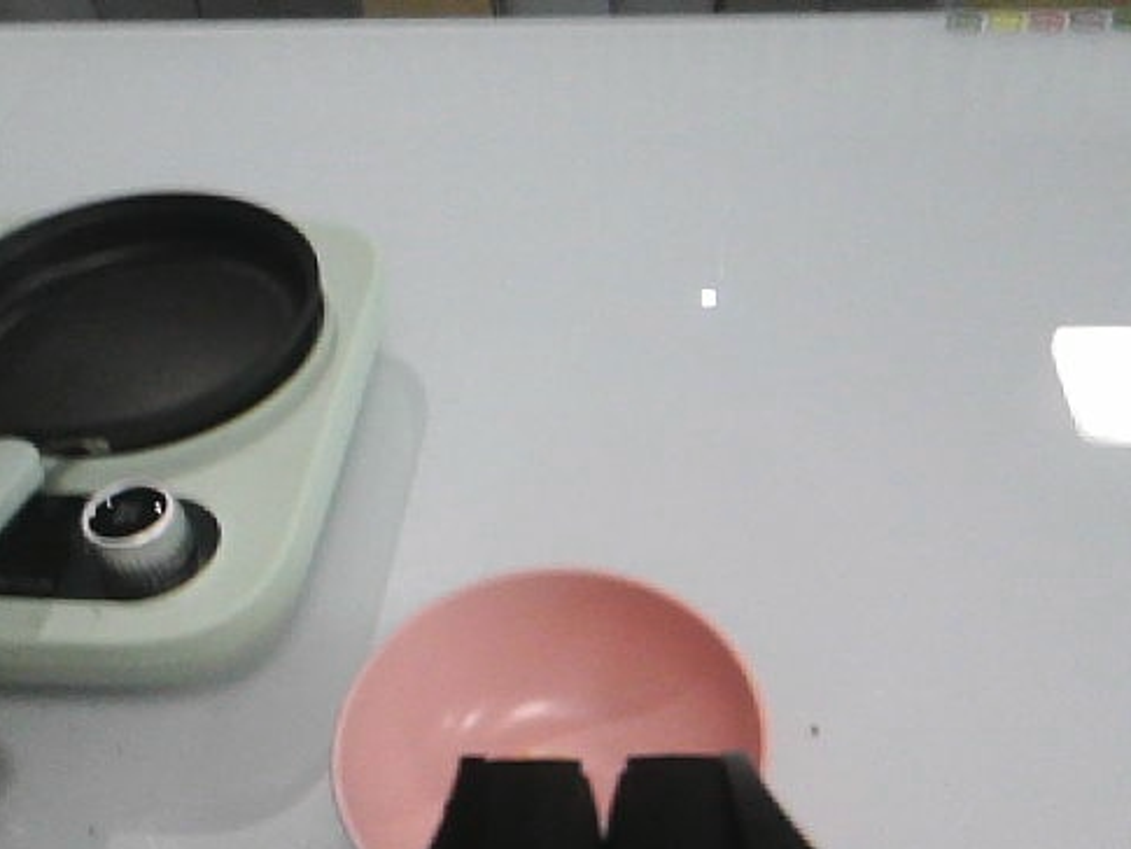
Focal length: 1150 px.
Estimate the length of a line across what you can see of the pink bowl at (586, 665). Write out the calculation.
Actual size: about 13.2 cm
Edge pixels: (332, 773), (722, 639)
Size in the image = sqrt((722 - 332)^2 + (773 - 639)^2) = 412 px
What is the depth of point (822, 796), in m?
0.403
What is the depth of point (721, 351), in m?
0.567
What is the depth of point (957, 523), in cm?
48.6
